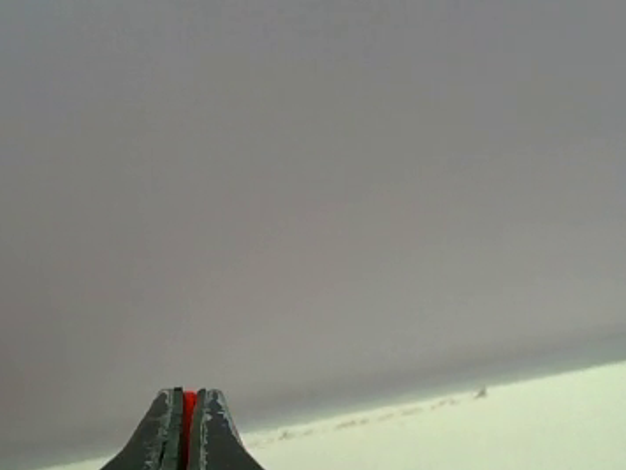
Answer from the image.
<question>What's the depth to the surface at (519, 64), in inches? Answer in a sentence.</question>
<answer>The surface at (519, 64) is at a depth of 24.4 in.</answer>
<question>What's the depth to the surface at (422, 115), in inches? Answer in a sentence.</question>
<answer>The surface at (422, 115) is at a depth of 24.7 in.</answer>
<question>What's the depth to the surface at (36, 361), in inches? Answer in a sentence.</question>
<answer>The surface at (36, 361) is at a depth of 27.2 in.</answer>
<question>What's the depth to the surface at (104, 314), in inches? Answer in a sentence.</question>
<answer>The surface at (104, 314) is at a depth of 26.6 in.</answer>
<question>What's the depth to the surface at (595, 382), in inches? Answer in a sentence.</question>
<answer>The surface at (595, 382) is at a depth of 32.0 in.</answer>
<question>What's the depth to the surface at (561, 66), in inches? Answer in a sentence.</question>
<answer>The surface at (561, 66) is at a depth of 24.8 in.</answer>
